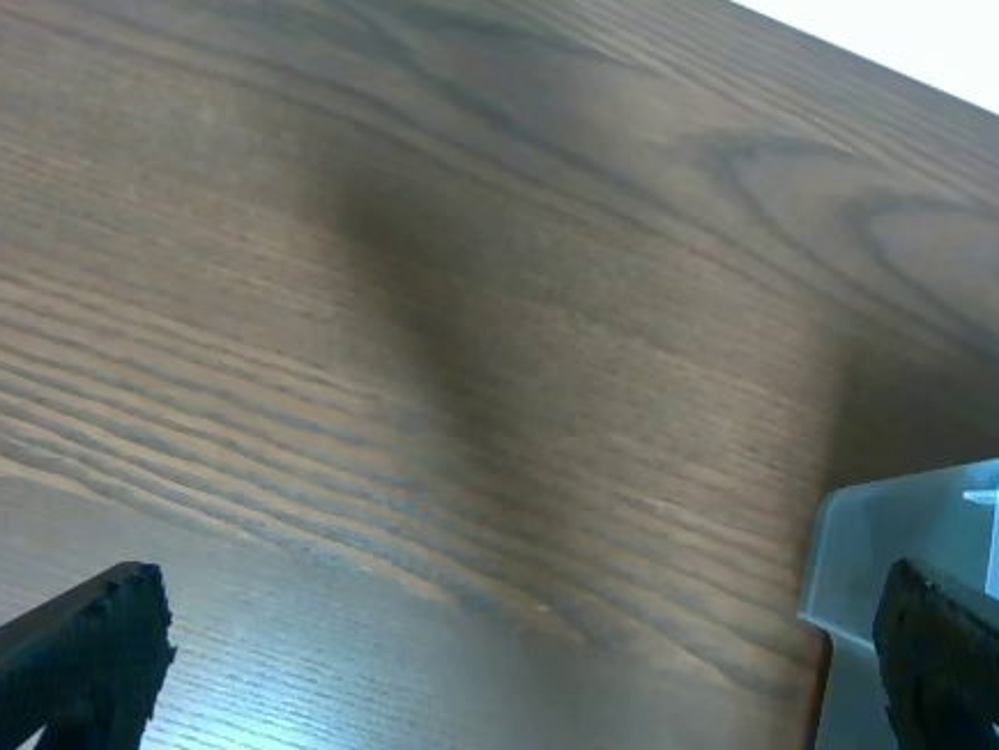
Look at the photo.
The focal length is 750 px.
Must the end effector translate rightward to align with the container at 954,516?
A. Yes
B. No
A. Yes

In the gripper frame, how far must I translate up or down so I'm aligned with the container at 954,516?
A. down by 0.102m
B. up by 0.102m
A. down by 0.102m

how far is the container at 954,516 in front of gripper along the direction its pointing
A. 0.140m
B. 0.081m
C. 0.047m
A. 0.140m

